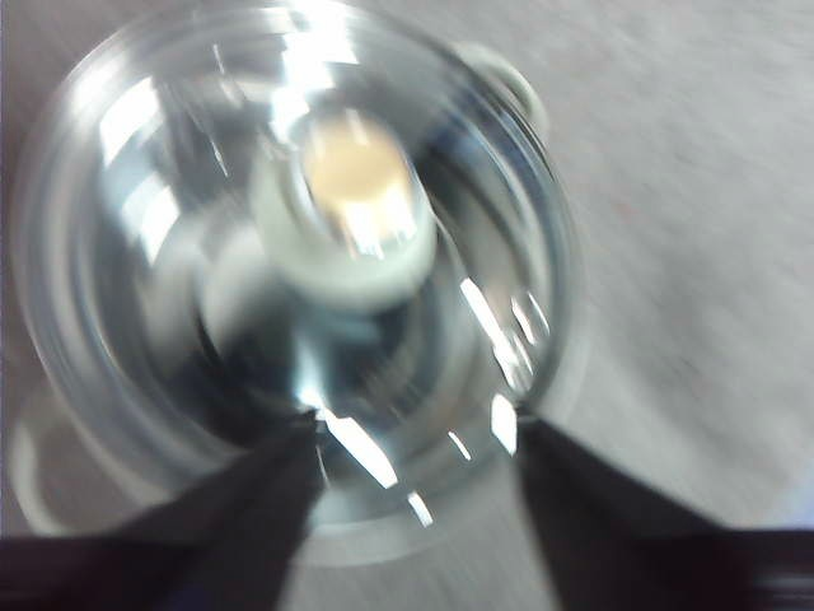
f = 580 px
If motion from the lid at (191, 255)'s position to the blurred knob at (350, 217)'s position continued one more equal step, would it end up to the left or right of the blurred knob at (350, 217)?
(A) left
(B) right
(B) right
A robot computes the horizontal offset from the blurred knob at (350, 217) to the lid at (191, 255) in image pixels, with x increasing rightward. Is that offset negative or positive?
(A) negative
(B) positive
(A) negative
